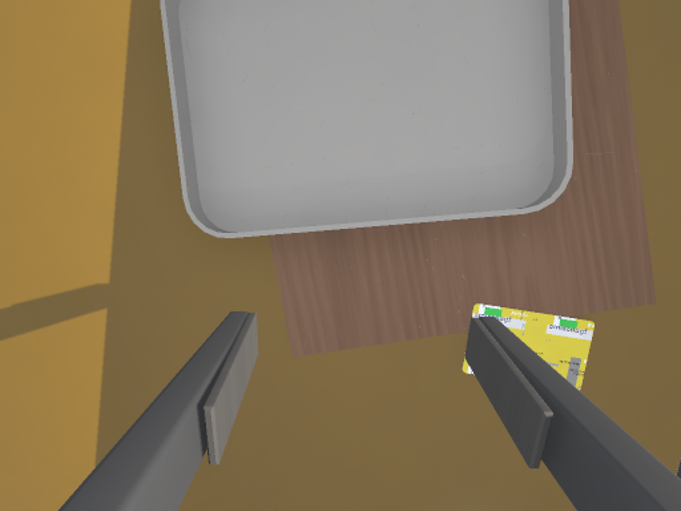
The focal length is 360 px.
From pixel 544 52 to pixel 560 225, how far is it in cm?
11.9

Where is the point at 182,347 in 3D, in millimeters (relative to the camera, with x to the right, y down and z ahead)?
(-129, 75, 294)

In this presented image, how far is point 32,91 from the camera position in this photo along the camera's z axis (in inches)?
11.27

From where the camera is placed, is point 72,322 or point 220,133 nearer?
point 220,133

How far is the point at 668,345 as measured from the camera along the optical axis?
0.258m

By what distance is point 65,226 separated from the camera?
294 mm

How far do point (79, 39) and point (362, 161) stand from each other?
0.240 m

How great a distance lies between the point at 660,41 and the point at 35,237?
19.18 inches

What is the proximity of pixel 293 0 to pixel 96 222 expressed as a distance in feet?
0.750

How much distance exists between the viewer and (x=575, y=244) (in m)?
0.257

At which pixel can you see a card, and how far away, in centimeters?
(547,338), 26.4 centimeters

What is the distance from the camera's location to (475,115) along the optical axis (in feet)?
0.831

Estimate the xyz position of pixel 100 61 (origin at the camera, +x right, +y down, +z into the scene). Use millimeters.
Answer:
(-186, -150, 279)

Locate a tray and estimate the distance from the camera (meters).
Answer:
(367, 111), 0.260 meters

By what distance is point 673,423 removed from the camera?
0.862 feet

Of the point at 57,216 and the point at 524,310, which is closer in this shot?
the point at 524,310

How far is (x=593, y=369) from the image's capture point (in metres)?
0.265

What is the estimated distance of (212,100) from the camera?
270 millimetres

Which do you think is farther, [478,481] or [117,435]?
[117,435]
